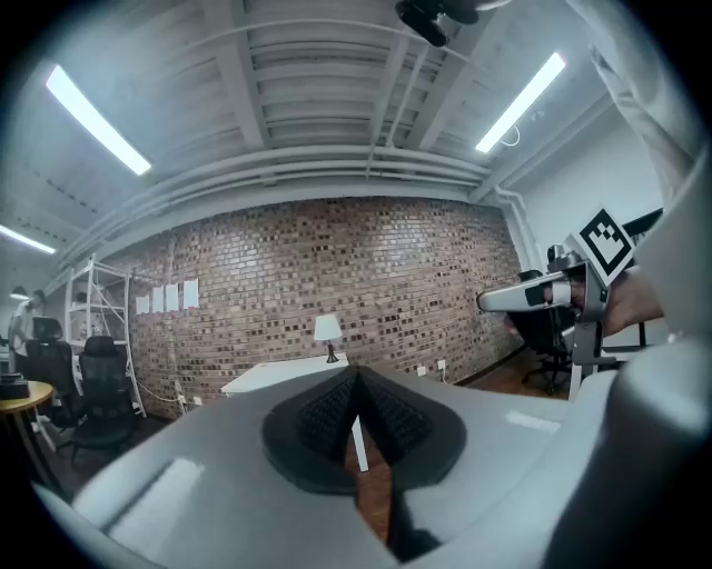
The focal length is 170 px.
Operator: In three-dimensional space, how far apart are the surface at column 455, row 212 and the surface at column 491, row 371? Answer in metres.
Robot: 2.21
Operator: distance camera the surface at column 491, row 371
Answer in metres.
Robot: 1.67
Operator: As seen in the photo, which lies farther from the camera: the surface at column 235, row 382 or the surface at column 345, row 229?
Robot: surface at column 345, row 229
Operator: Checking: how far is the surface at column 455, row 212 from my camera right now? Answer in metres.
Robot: 2.03
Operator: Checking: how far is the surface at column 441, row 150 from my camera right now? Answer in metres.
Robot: 1.76
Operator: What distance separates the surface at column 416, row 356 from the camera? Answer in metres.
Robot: 1.59
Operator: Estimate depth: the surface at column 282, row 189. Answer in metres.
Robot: 1.66
